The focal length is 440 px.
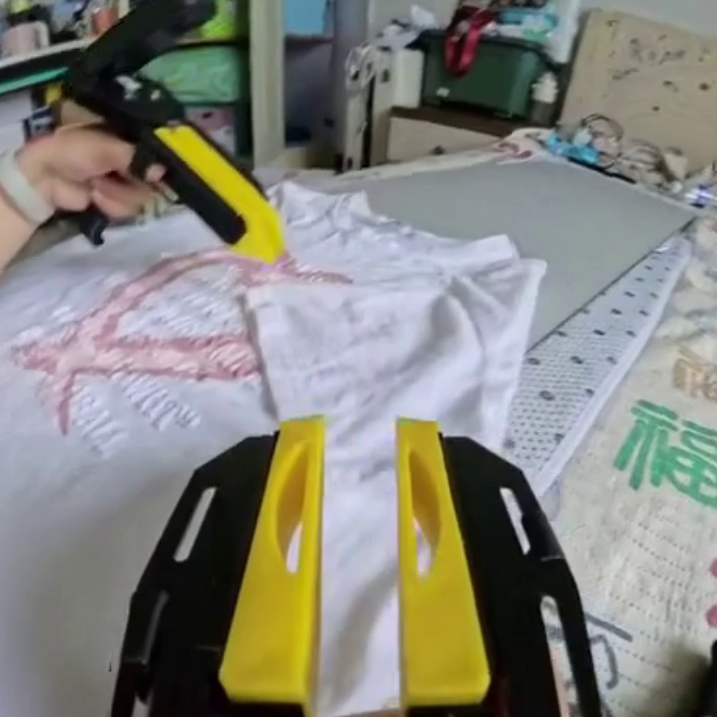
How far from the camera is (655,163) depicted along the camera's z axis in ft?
4.654

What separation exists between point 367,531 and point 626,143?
1.926 metres

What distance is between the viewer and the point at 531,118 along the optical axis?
1908 millimetres

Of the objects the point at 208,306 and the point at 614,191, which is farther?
the point at 614,191

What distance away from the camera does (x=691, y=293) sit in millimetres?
595

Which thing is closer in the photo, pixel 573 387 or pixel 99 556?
pixel 99 556

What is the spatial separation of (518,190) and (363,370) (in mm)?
789

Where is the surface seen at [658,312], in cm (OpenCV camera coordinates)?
(40.5, -7.6, 52.3)

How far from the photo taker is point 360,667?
0.181 m

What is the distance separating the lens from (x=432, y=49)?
77.48 inches

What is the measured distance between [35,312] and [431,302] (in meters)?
0.442

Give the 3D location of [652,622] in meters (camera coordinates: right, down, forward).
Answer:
(0.188, 0.158, 0.207)

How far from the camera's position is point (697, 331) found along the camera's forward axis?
1.637 ft

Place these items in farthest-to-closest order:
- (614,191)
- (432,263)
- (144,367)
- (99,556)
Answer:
(614,191) > (432,263) > (144,367) > (99,556)

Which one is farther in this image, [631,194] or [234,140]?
[234,140]

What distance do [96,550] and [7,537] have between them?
0.237 ft

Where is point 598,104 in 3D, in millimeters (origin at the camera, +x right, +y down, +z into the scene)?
(1109, -1234, 1744)

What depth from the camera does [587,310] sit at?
19.66 inches

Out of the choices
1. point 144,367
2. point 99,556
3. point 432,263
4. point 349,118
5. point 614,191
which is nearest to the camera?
point 99,556

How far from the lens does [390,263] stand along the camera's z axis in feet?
1.736

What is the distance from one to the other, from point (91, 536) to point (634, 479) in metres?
0.392

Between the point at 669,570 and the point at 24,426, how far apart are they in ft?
1.645

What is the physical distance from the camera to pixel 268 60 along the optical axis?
7.315 feet
